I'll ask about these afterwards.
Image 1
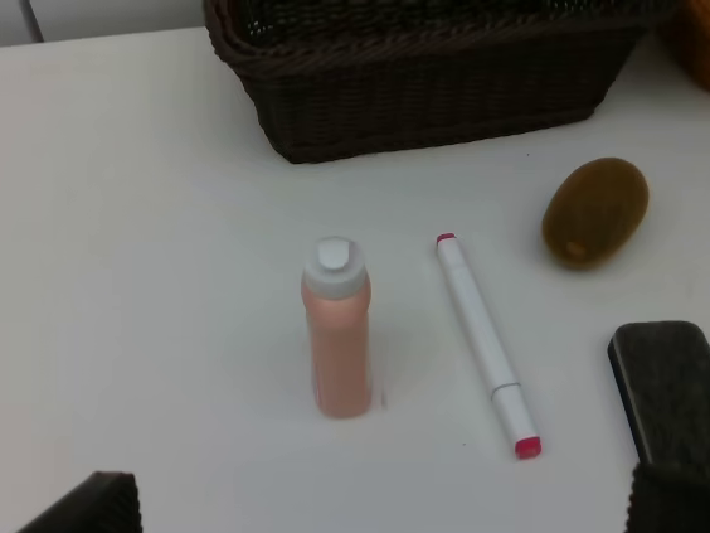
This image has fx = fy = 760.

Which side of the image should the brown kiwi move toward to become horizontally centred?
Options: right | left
left
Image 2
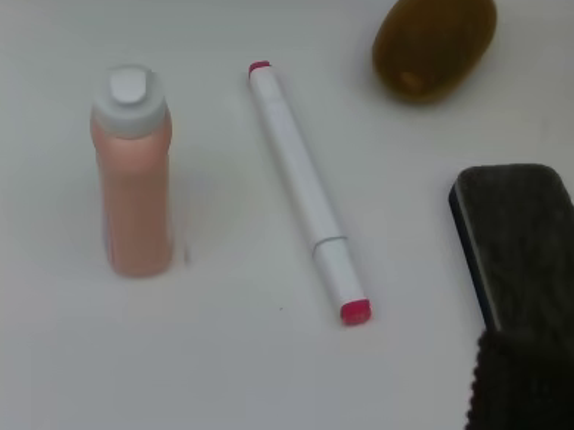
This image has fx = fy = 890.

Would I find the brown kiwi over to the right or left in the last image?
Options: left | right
right
